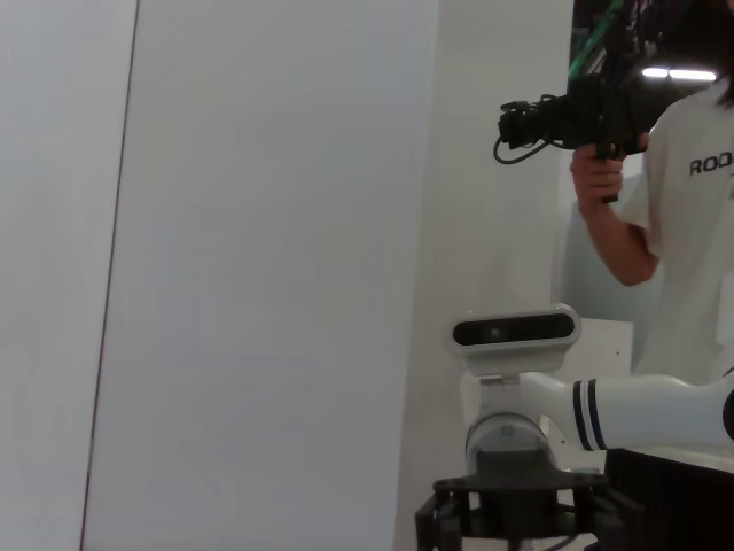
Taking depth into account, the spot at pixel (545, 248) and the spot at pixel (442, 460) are 61.8cm apart.
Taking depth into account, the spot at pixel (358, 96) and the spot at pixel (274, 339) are 33.8cm apart.
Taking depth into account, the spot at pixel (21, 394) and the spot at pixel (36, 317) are 8.0cm apart.
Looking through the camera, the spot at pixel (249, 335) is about 90.1cm away.
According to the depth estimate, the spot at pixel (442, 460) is 183.6cm from the camera.
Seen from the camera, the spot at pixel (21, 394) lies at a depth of 72.1cm.
